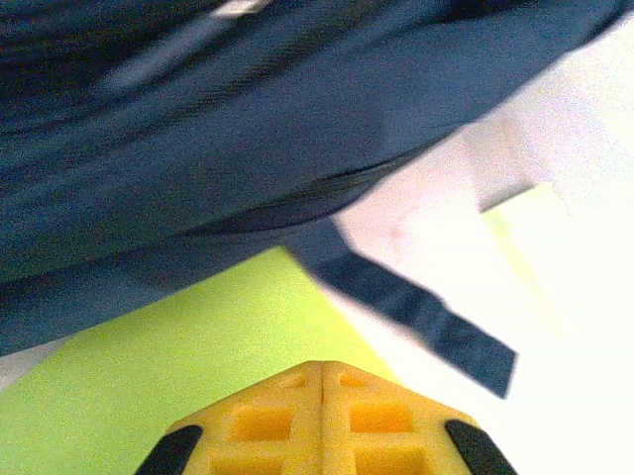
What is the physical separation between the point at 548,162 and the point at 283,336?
20.8 centimetres

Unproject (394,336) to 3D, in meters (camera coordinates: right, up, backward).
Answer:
(0.034, -0.045, -0.173)

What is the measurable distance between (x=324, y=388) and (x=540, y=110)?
0.27 meters

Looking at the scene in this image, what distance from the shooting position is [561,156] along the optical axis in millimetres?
257

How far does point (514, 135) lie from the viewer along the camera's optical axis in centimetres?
24.6

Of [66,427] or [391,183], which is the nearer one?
[66,427]

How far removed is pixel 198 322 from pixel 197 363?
1.5 cm

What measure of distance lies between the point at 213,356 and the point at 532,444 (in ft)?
0.50

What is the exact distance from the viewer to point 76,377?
0.418 feet

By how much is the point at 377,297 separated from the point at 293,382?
0.330ft

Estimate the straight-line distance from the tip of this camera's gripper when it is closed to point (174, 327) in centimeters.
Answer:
7.2

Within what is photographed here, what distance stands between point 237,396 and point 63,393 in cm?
8.7

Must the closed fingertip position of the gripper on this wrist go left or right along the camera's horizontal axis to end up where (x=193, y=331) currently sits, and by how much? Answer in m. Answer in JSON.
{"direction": "left", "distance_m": 0.048}

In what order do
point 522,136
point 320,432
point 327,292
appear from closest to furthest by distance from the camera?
point 320,432 < point 327,292 < point 522,136

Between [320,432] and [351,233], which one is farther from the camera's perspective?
[351,233]

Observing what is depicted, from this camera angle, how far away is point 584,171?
0.859 feet

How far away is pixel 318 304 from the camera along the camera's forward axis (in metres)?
0.16

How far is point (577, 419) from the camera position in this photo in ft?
0.64

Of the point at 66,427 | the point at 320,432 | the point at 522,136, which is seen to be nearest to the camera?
the point at 320,432

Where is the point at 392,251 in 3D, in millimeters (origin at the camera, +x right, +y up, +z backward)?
(36, -8, -186)

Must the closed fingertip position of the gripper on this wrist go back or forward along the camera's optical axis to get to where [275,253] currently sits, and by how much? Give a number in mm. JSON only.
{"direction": "forward", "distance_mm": 70}

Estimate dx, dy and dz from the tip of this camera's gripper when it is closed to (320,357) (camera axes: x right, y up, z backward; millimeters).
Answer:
(-1, -15, -64)

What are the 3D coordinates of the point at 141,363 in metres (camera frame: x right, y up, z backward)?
(-0.062, -0.045, -0.135)

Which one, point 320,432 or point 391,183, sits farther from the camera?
point 391,183

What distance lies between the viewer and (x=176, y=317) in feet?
0.47

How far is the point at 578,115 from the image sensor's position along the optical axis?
0.917 ft

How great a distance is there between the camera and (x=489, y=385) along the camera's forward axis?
18.2 cm
